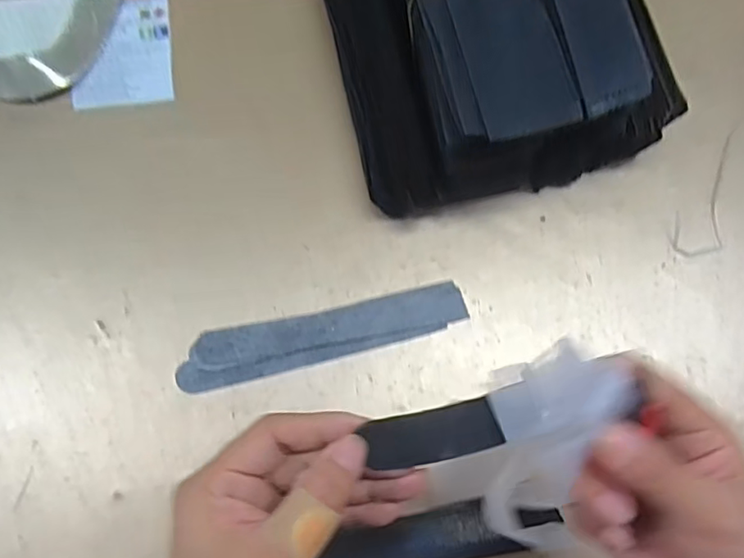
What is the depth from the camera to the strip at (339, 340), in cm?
39.3
